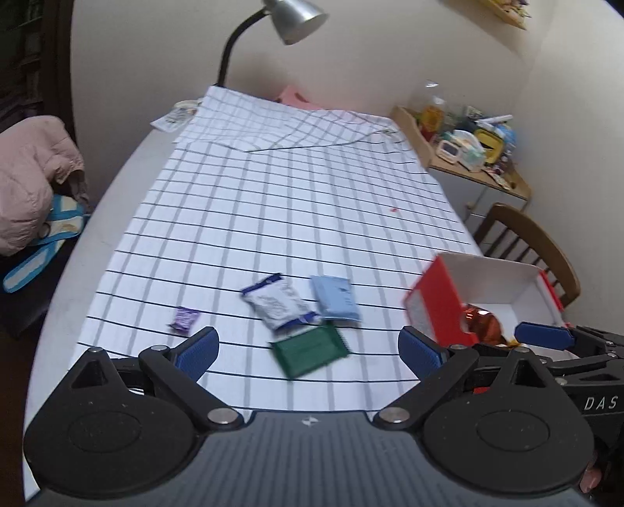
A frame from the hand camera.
Can you tell how far the green packet located at (309, 350) is from the camera? (in mm) Tell me briefly.
=> Maybe 339 mm.
Estimate how far from the lens the spot at (314, 217) is. (in mm) Tell me briefly.
=> Somewhere near 529 mm.
Depth estimate for the checked tablecloth located at (273, 203), please. (in mm) Tell me briefly.
=> Close to 529 mm.
I'd like the distance from the camera to the spot at (285, 337). (in mm) Tell me briefly.
=> 352 mm or so.
What is the distance between the camera and the spot at (354, 71)? (in mm) Tell me briefly.
=> The spot at (354, 71) sits about 884 mm away.
Not the pixel distance, the real one: how far is the spot at (315, 199) from the green packet located at (309, 350)? (in mm) Tell me briefly.
=> approx 325 mm
How far from the camera would you say the spot at (527, 222) is? (in mm) Tell me briefly.
=> Roughly 785 mm from the viewpoint.
